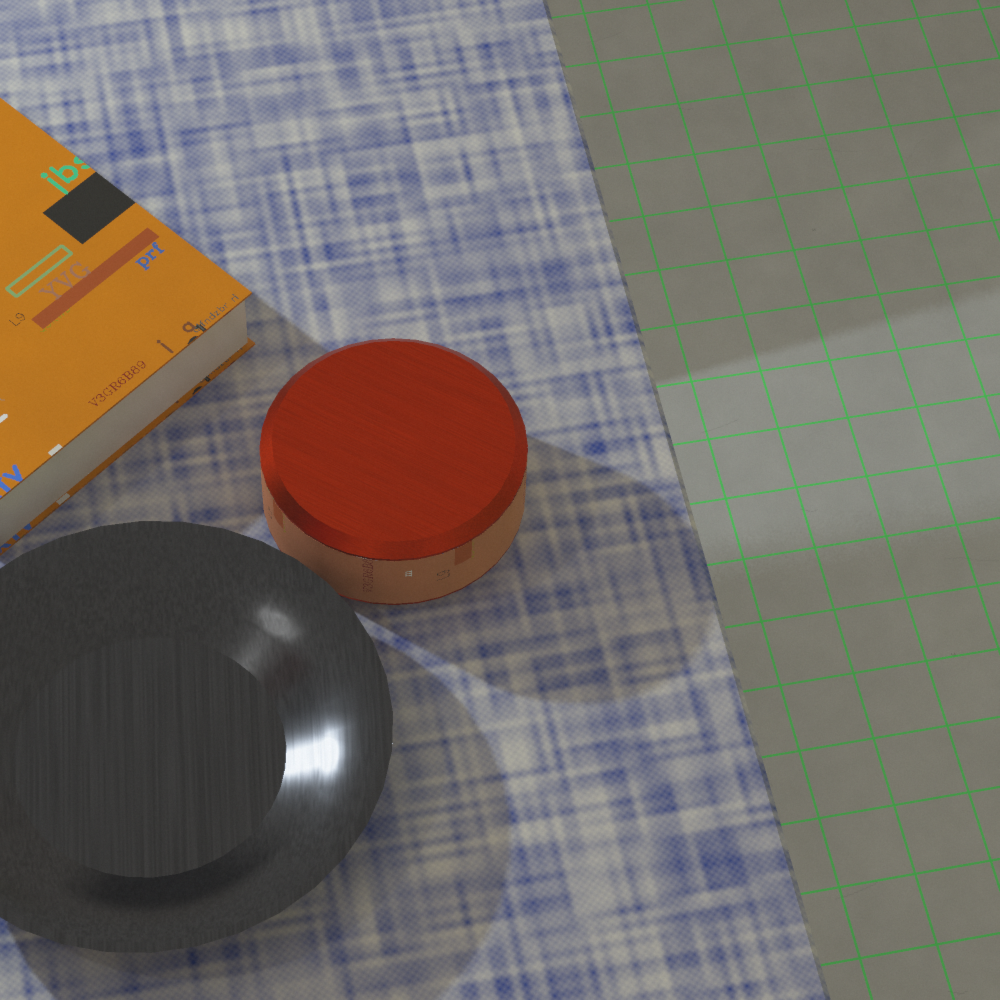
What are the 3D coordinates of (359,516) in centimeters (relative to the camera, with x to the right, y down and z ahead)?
(-4.4, 0.5, 97.8)

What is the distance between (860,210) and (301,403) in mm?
1277

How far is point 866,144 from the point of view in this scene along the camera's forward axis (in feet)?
7.410

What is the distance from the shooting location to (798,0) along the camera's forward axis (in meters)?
2.333

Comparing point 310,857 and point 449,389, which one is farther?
point 449,389

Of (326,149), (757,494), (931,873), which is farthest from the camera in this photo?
(757,494)

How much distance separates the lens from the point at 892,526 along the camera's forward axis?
207.8 centimetres

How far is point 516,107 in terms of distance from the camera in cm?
111.7

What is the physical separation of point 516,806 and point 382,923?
57mm

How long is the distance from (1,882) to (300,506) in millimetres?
149

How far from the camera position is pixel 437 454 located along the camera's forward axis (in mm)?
991

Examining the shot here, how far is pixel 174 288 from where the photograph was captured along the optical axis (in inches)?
40.64

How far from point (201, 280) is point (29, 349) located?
0.061 meters

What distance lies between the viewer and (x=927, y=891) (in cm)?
193.1

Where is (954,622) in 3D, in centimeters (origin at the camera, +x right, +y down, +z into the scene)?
(29.4, 7.9, 203.9)

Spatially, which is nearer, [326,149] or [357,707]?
[357,707]

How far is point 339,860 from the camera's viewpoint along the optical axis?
0.928m
